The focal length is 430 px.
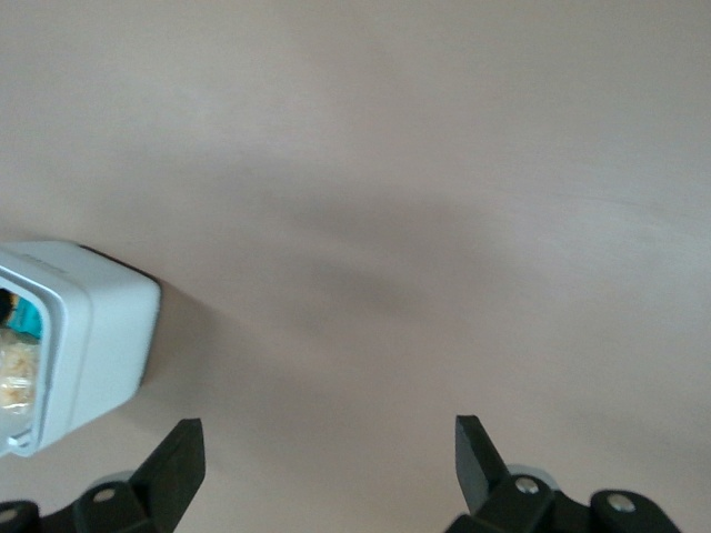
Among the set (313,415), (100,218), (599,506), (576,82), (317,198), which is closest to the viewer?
(599,506)

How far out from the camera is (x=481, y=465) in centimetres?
11.5

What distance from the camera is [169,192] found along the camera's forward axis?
42.2 cm

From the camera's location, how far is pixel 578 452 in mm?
341

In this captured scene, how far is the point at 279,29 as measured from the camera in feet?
1.224

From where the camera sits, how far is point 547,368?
0.341 m

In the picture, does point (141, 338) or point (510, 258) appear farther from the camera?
point (141, 338)

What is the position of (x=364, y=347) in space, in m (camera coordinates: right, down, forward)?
(0.006, 0.070, 0.382)

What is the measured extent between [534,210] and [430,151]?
0.094 metres

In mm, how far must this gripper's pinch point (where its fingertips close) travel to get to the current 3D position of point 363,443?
251

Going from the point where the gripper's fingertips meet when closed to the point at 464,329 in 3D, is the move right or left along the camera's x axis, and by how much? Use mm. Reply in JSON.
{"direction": "right", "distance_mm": 99}

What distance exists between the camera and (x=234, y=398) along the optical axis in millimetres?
426

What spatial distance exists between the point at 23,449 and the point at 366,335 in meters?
0.287

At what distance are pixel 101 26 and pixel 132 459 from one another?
45.6 cm

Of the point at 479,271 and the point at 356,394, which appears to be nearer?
the point at 479,271

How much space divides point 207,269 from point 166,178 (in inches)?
3.89

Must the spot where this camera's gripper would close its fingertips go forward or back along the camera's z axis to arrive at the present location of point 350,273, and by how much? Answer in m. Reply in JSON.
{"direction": "forward", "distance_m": 0.215}

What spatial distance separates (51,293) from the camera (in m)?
0.326

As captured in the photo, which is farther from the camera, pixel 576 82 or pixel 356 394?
pixel 356 394

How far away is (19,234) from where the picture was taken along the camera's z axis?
1.584 feet

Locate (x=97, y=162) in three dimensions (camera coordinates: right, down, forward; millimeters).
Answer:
(-271, -110, 443)

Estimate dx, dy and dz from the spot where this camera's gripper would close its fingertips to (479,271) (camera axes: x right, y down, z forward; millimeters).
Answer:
(109, -57, 184)

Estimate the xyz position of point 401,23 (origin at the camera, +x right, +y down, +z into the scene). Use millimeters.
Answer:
(35, -197, 345)

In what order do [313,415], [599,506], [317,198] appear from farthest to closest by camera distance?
[313,415], [317,198], [599,506]

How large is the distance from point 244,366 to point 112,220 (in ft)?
0.681

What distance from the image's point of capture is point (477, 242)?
34.6 cm

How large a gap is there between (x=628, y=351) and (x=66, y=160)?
0.561 meters
